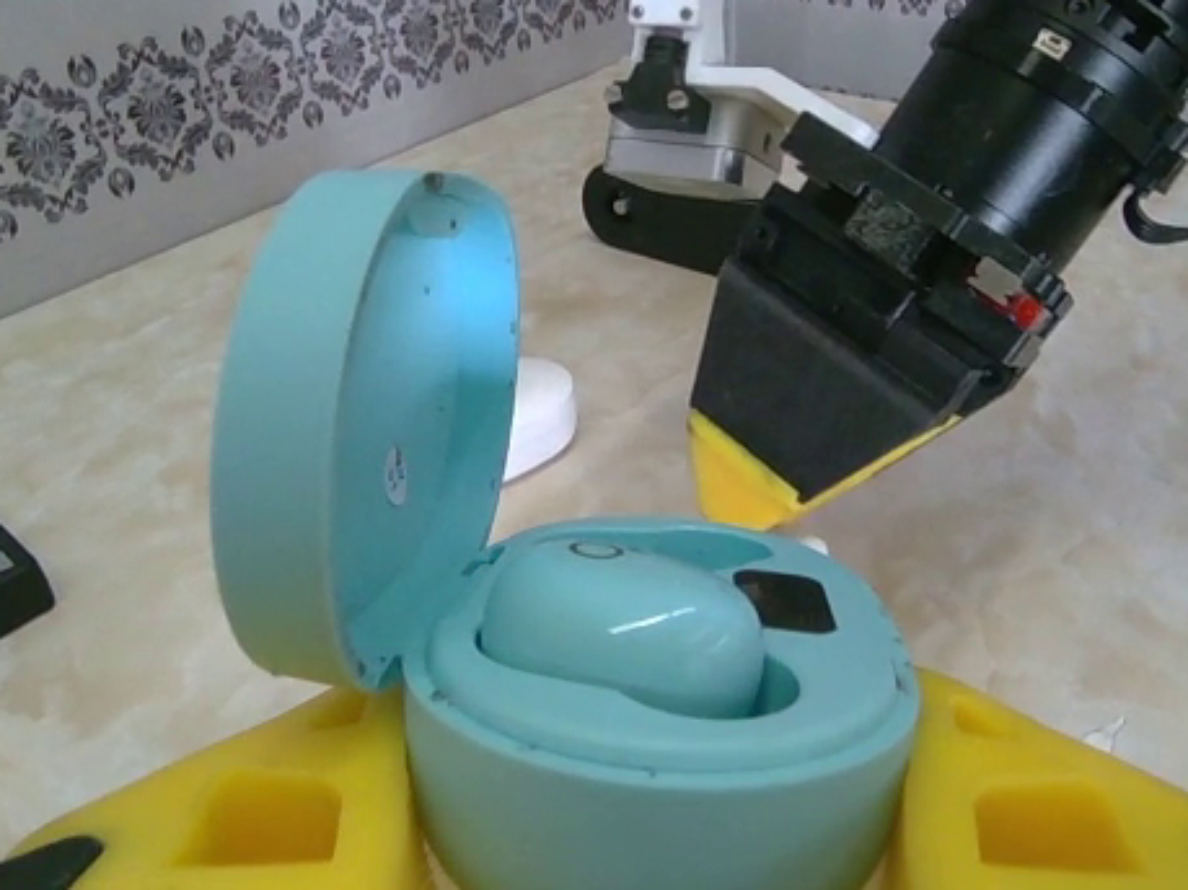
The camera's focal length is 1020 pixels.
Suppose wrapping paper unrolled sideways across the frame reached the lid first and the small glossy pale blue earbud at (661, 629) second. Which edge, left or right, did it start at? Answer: left
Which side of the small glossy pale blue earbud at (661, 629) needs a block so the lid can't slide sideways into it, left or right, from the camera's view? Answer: left
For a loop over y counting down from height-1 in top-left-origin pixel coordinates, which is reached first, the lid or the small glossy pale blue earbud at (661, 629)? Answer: the small glossy pale blue earbud
